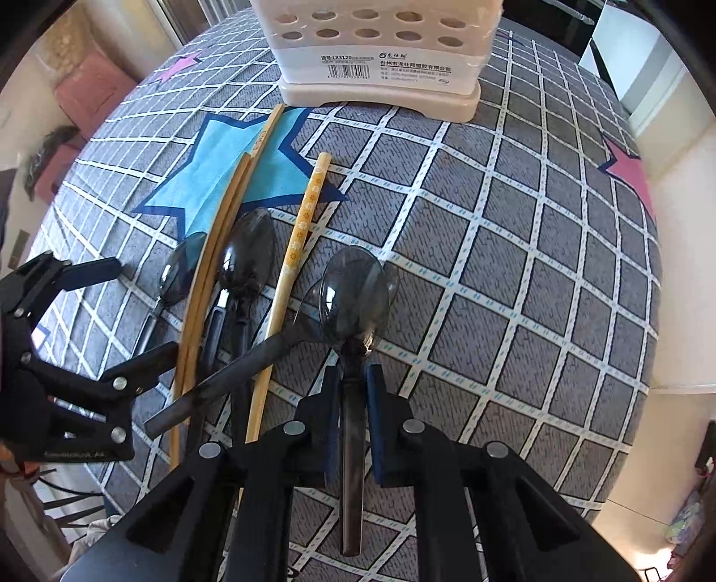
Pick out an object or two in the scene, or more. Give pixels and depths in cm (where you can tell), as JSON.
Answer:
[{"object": "checked tablecloth", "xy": [515, 251], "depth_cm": 13.4}, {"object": "beige utensil holder", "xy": [381, 67]}, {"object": "dark spoon", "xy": [354, 305], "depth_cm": 12.3}]

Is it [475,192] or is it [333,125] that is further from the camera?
[333,125]

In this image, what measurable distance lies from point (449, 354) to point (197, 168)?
216 mm

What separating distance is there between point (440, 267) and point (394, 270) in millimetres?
24

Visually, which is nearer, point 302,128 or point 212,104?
point 302,128

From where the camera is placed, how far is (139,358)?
4.30 inches

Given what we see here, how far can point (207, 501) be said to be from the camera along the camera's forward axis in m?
0.046

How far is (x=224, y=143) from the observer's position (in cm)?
17.3

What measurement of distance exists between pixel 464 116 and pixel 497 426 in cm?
20.1

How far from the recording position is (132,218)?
0.554ft

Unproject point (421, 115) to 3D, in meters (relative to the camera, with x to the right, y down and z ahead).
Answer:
(0.052, -0.138, 0.160)

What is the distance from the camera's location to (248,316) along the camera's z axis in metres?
0.140

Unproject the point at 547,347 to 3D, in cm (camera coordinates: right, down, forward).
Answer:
(10.8, 2.3, 12.2)

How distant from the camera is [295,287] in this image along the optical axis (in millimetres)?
142

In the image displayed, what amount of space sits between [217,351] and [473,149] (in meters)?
0.204

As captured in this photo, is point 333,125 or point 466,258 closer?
point 466,258

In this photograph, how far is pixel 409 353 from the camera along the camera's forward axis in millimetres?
128

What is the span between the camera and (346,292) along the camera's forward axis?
0.407 ft
